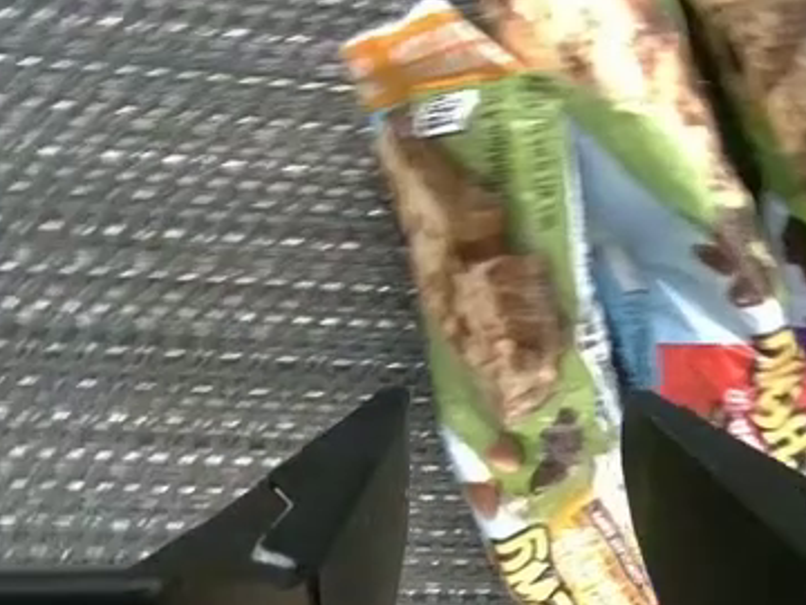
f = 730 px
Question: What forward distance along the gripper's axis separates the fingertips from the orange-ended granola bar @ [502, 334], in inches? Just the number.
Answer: 0.3

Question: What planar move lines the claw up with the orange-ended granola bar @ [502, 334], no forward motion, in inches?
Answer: 0.1 left / 0.4 up

